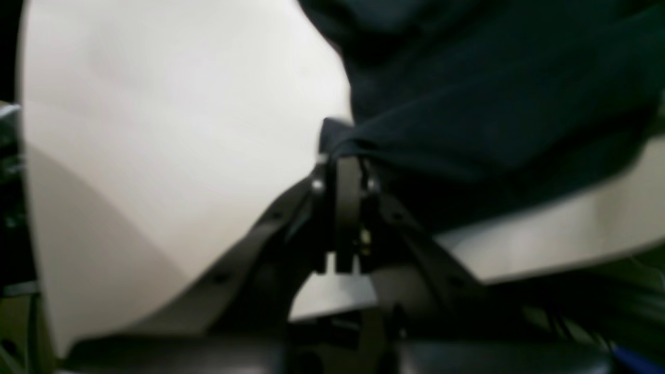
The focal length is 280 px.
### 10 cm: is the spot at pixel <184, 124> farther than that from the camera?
yep

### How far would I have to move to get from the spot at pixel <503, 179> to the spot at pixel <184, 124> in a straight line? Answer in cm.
Best guess: 25.4 cm.

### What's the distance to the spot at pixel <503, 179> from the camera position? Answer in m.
Roughly 0.193 m from the viewpoint.

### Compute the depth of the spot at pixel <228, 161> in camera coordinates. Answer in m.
Its depth is about 0.232 m.

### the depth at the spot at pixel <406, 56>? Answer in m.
About 0.208 m from the camera.

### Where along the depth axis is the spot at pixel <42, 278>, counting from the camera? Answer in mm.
The spot at pixel <42, 278> sits about 248 mm away.

